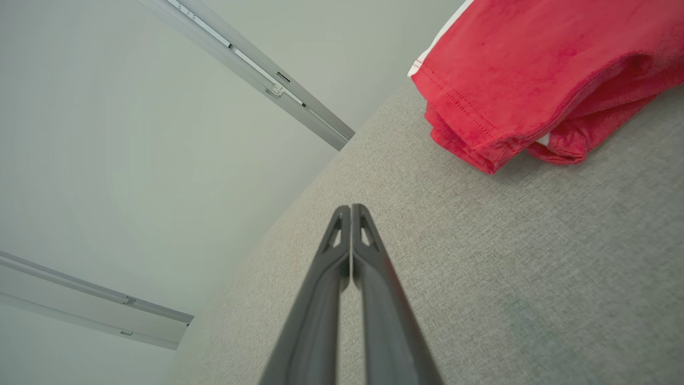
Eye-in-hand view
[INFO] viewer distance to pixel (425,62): 240 mm
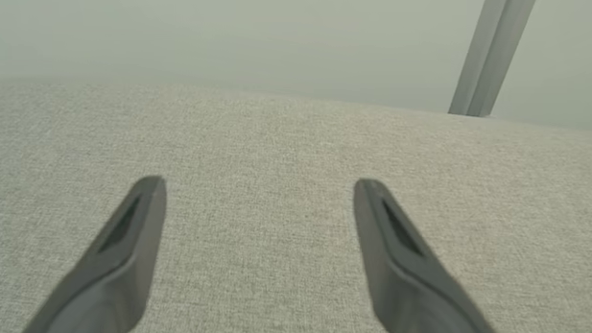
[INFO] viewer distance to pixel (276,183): 321 mm
